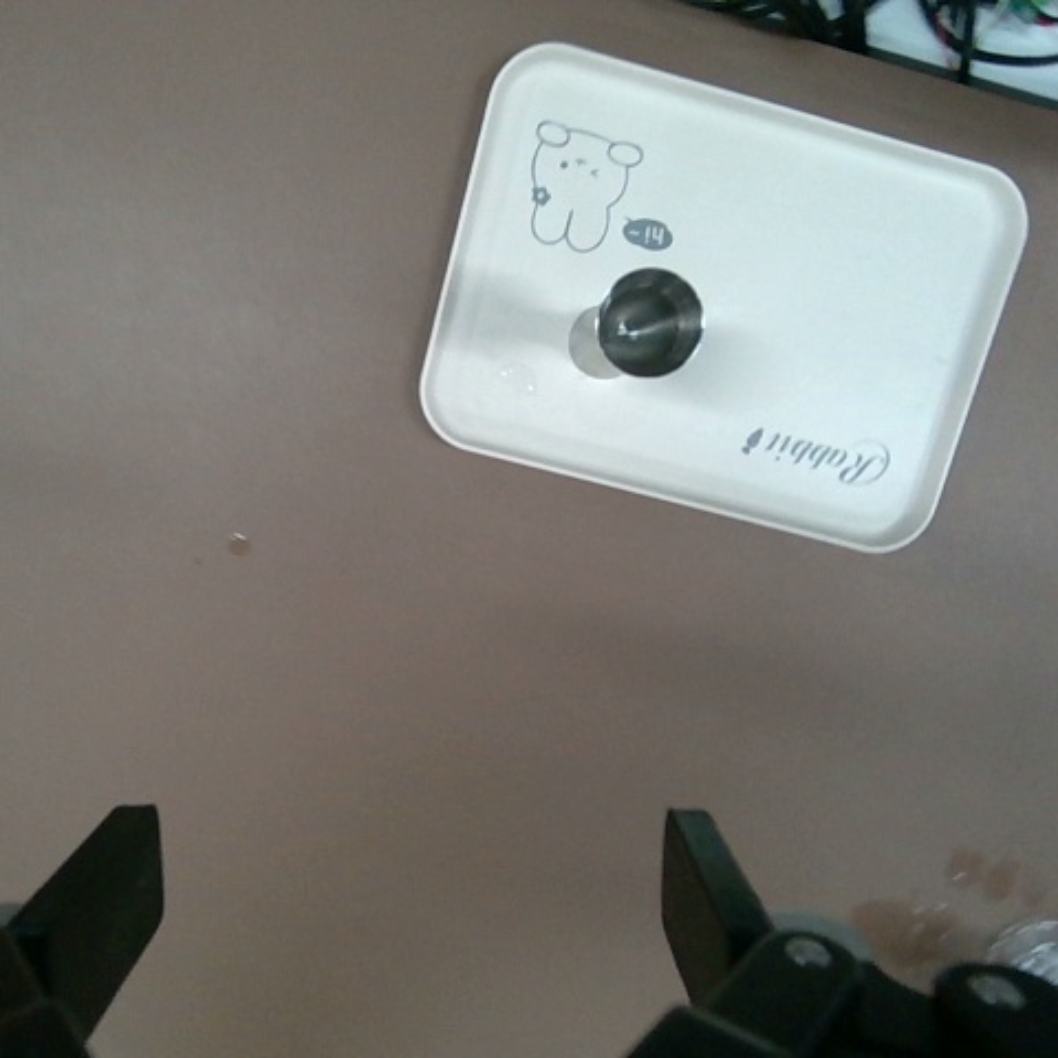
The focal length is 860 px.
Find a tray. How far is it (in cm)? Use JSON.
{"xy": [514, 375], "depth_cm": 48.8}
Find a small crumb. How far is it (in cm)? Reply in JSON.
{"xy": [236, 545], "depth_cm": 50.0}
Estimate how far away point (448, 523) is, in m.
0.502
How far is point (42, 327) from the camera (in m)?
0.478
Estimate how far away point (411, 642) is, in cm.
51.2
